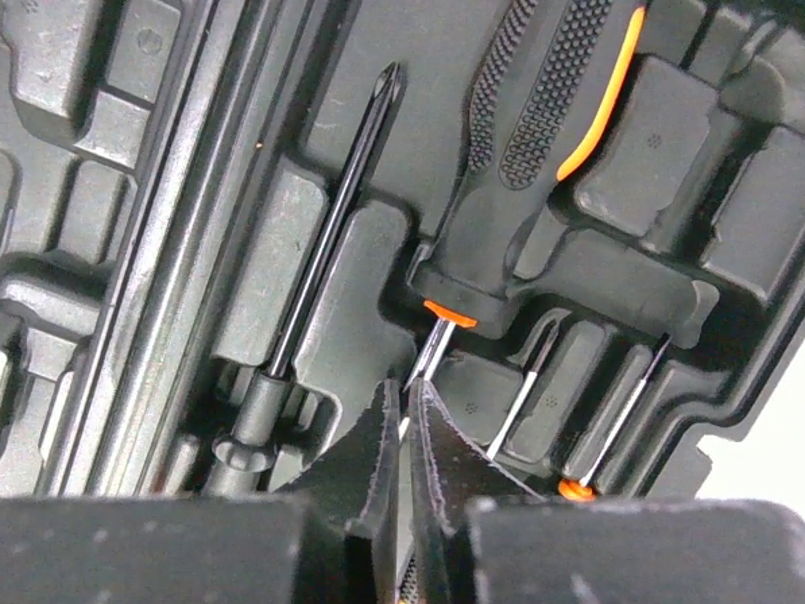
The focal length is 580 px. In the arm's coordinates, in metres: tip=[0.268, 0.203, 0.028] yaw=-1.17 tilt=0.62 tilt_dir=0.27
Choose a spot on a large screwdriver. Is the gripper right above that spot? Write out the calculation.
Large screwdriver: pixel (558, 57)
Spot straight below the gripper: (401, 366)
Offset right in the image ≈ 0.032 m
Offset up in the image ≈ 0.078 m
Image right, in the arm's axes = (cos(yaw), sin(yaw)) = (cos(-1.17), sin(-1.17)) = (0.390, -0.921)
Image up, in the arm's axes = (-sin(yaw), cos(yaw)) = (0.921, 0.390)
Move = offset right × image right + offset up × image up = 0.032 × (0.390, -0.921) + 0.078 × (0.921, 0.390) = (0.084, 0.001) m
Target = tip + move = (0.268, 0.203) + (0.084, 0.001) = (0.352, 0.204) m
Length of the move = √(0.084² + 0.001²) = 0.084 m
Lined up (within 0.02 m)? 0.084 ≥ 0.02, so no
